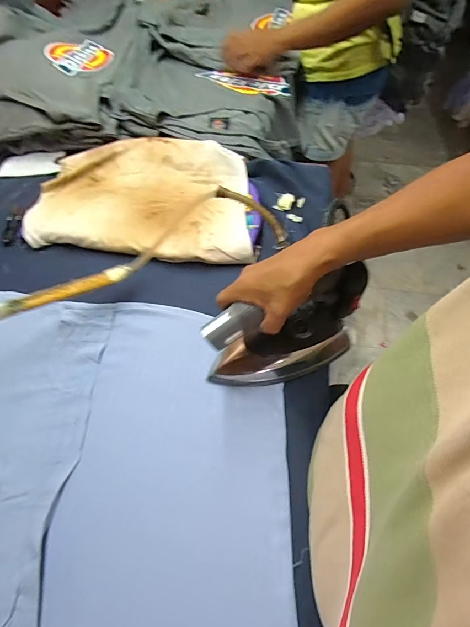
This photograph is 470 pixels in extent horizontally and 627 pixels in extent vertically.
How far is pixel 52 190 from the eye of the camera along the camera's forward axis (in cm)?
60.9

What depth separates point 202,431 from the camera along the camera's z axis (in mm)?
406

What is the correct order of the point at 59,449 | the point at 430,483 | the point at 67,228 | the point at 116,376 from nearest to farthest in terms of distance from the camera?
the point at 430,483, the point at 59,449, the point at 116,376, the point at 67,228

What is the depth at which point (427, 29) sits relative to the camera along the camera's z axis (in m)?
1.016

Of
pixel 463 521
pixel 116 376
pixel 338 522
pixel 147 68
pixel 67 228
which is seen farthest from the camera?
pixel 147 68

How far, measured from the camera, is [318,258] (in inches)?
12.30

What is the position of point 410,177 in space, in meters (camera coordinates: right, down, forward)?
(1.064, -0.820, 2.031)

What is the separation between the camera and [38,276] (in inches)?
21.13

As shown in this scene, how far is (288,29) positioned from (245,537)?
2.956 ft

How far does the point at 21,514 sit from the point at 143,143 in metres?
0.608

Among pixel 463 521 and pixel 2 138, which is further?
pixel 2 138

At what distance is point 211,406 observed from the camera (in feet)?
1.390

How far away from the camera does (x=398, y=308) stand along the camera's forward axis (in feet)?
4.809

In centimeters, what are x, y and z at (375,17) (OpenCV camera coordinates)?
(28.8, -60.3, 68.5)

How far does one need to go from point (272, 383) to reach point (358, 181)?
6.190ft

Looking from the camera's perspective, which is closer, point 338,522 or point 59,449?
point 338,522

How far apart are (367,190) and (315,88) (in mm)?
1240

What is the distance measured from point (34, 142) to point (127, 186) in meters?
0.243

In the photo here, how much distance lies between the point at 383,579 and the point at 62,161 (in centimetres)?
77.8

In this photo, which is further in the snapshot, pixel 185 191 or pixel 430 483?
pixel 185 191

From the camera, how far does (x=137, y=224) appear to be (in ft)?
1.851

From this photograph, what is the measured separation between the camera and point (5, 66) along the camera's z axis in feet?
2.213

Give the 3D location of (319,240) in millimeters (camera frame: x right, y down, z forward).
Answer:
(80, -69, 318)
